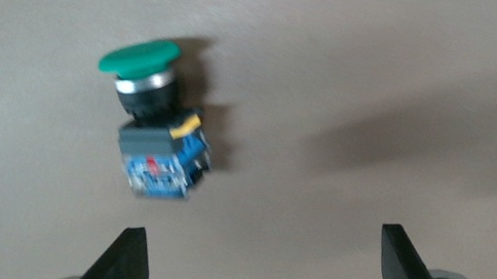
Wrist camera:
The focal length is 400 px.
- Left or right: which way must the jaws travel to line up with the green-capped button at (137, 62)?
Options: left | right
- left
- Am I supposed to move up or down in my camera frame to point at the green-capped button at (137, 62)?
Options: down | up
- up
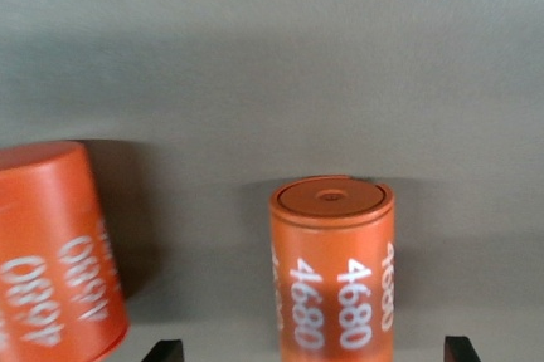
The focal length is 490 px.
- Left or right: which way must the jaws travel to line up with the orange cylinder at (19, 206)?
Options: right | left
- left
- Am I supposed to move up or down in my camera frame to point at the orange cylinder at (19, 206)?
Options: up | down
- up
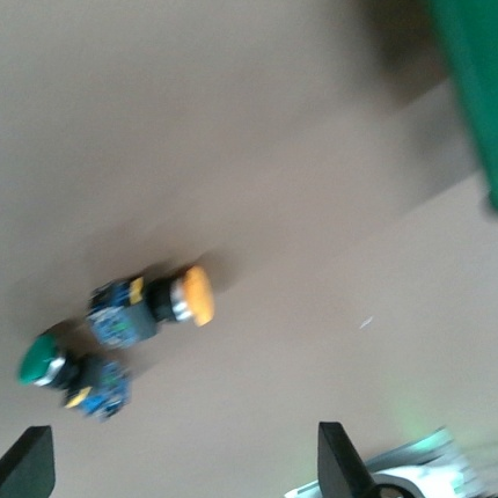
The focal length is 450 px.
- Left or right: which way must the jaws travel to line up with the dark green round cap at (34, 366)?
Options: left | right
- left
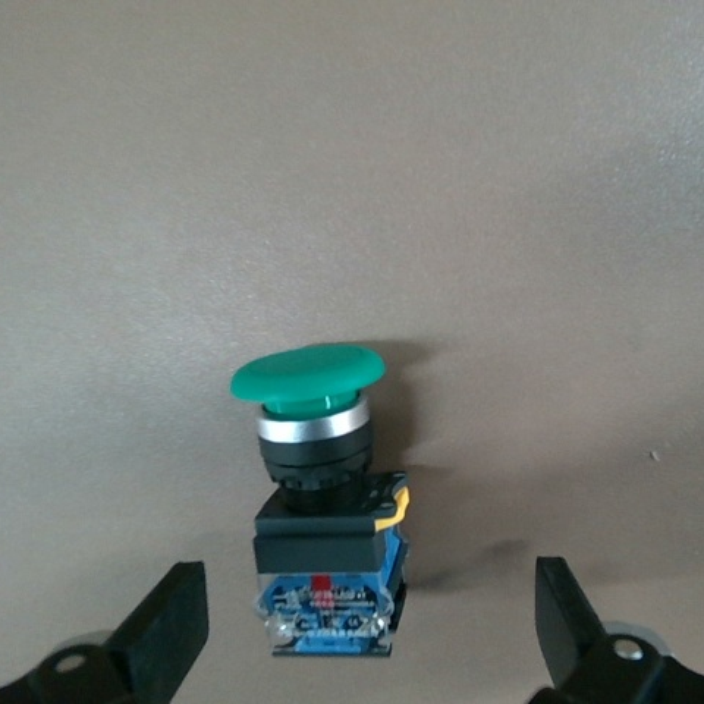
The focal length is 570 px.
- Left or right: which way must the jaws travel to line up with the green-capped button at (308, 382)?
Options: right | left
- left
